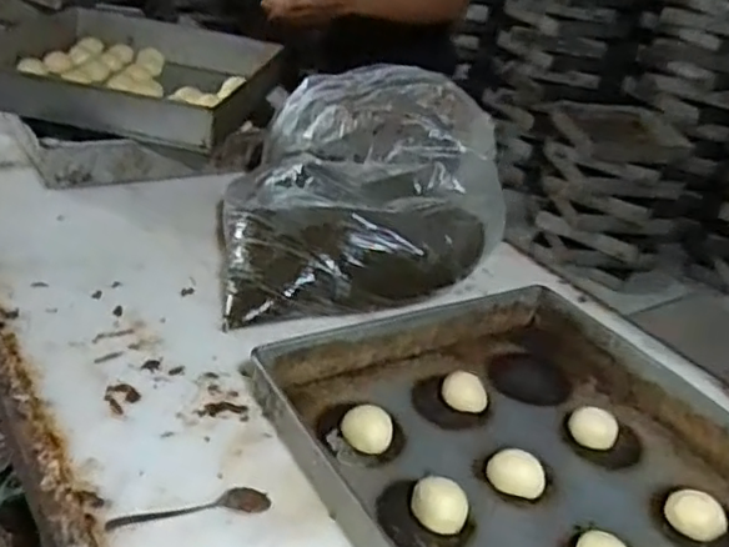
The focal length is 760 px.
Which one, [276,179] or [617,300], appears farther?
[617,300]

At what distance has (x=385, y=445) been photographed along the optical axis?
730 millimetres

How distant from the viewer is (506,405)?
813 millimetres

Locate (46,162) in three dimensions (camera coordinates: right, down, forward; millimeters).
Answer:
(-441, -153, 1061)

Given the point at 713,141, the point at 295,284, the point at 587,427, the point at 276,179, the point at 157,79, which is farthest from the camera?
the point at 713,141

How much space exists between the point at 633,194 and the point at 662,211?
5.23 inches

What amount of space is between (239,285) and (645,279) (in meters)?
2.26

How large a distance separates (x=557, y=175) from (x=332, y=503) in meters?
2.24

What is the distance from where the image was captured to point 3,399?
28.95 inches

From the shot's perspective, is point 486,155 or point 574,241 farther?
point 574,241

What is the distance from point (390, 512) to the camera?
2.199 feet

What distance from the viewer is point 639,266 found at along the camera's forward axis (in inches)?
109.77

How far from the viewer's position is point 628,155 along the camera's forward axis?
2.67 m

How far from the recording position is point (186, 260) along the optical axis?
970 mm

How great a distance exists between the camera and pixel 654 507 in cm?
71.8

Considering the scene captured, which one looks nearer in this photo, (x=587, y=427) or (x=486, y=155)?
(x=587, y=427)

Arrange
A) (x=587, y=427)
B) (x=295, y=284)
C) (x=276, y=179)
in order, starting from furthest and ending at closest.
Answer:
(x=276, y=179) → (x=295, y=284) → (x=587, y=427)

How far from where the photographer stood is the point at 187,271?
3.110 ft

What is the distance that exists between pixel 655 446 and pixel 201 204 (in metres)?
0.69

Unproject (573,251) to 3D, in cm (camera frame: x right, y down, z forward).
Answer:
(75.8, -7.9, 276.8)

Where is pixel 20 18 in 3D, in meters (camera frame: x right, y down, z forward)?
(-0.627, -0.466, 1.393)

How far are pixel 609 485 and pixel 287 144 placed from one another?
1.878ft

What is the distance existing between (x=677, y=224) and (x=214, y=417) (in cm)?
238.8
